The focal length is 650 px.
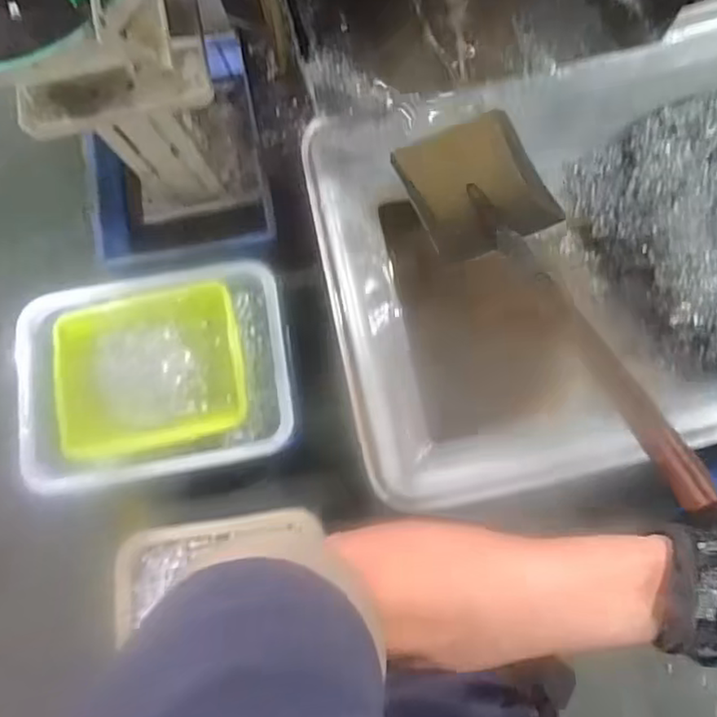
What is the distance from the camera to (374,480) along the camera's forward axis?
1083 mm

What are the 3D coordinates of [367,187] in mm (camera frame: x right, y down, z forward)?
(22, -349, 1274)

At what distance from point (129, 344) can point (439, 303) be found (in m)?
0.651

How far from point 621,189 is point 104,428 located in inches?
43.97

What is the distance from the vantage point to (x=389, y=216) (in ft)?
4.615

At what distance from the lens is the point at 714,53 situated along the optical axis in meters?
1.090

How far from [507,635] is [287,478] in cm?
84.9

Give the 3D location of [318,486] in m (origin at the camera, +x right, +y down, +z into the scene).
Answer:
(-0.067, 0.224, 1.264)

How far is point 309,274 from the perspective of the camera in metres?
1.261

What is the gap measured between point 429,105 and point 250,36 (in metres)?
0.453

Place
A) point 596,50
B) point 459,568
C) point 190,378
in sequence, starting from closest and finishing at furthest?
point 459,568 < point 596,50 < point 190,378

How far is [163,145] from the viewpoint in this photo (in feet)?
3.769

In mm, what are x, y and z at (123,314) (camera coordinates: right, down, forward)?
(-433, -93, 1250)

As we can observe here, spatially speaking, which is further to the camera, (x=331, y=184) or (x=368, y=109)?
(x=331, y=184)

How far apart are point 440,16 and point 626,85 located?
40.9 centimetres

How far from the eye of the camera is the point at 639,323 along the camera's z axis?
1.269 m

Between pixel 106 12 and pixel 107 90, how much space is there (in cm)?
21.2

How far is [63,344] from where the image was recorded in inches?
49.19

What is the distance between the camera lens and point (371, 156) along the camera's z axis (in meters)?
1.268

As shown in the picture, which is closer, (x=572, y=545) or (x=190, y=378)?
(x=572, y=545)

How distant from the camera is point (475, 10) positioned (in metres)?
0.999

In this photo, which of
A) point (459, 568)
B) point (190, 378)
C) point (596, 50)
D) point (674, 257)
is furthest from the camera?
point (190, 378)

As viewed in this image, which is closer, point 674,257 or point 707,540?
point 707,540
